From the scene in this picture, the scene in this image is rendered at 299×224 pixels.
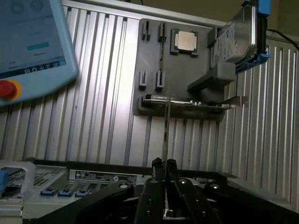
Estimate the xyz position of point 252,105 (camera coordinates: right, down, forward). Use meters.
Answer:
(0.250, -0.021, 0.439)

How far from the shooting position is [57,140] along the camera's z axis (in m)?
0.364

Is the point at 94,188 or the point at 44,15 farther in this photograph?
the point at 44,15

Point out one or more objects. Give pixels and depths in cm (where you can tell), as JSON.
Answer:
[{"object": "teach pendant", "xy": [33, 42], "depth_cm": 34.2}, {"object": "hard drive", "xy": [235, 35], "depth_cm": 32.1}, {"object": "metal bracket", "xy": [235, 100], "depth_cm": 30.6}, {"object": "square silver processor", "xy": [185, 41], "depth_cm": 40.1}, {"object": "ram", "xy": [165, 132]}, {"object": "holder", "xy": [149, 65], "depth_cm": 39.9}]

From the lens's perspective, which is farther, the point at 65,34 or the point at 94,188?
the point at 65,34

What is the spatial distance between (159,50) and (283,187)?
431mm

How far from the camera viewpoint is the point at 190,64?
1.353ft

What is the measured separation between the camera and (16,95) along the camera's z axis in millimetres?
329

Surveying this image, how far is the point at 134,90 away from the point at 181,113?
0.111m

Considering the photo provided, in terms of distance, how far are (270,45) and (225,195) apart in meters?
0.504

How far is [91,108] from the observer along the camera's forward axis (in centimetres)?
38.0

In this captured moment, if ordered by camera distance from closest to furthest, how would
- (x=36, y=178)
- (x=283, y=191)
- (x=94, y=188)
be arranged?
(x=36, y=178) < (x=94, y=188) < (x=283, y=191)

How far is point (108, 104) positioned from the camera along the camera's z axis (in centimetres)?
38.6

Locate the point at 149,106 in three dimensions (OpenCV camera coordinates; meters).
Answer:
(-0.001, -0.013, 0.355)

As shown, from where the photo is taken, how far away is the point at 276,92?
452 mm

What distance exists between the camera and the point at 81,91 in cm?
38.0

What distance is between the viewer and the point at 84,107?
0.378 m

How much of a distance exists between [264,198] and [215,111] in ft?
0.570
